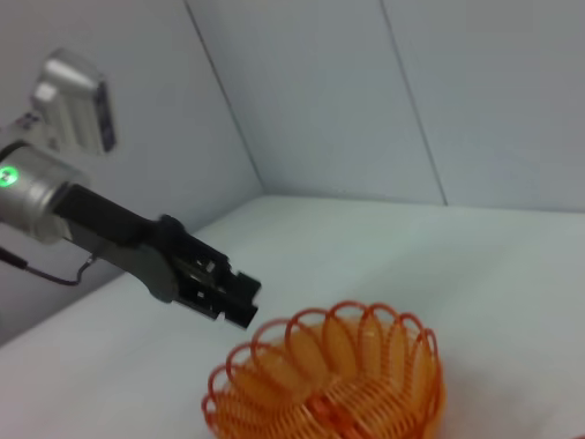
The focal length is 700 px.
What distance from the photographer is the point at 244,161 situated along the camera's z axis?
3.511ft

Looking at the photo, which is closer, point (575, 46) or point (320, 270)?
point (575, 46)

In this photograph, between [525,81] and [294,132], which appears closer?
[525,81]

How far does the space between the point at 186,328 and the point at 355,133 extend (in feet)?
0.961

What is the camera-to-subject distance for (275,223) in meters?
0.902

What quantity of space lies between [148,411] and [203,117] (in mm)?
564

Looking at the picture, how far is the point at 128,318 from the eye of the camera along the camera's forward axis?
30.83 inches

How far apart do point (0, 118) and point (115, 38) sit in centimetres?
18.4

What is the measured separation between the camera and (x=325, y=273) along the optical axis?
674 mm

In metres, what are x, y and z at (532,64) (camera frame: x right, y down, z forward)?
(0.188, -0.121, 0.545)

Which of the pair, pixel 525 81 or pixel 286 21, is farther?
pixel 286 21

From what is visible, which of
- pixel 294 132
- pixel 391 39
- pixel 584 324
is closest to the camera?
pixel 584 324

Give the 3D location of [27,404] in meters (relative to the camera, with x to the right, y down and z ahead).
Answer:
(-0.248, 0.174, 0.671)

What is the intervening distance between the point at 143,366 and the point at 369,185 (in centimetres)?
33.9

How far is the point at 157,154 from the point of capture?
0.997 metres

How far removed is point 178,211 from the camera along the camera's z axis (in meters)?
1.020

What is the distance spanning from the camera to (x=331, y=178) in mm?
890

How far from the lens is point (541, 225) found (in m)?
0.580

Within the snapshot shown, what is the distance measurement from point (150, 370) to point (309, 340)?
0.211 meters

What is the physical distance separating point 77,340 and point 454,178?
0.443 metres

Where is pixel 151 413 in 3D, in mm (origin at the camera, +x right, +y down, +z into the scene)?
(-110, 151, 551)

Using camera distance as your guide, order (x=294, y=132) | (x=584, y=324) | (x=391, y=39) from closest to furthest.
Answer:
(x=584, y=324) → (x=391, y=39) → (x=294, y=132)

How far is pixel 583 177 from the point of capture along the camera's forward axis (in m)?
0.555
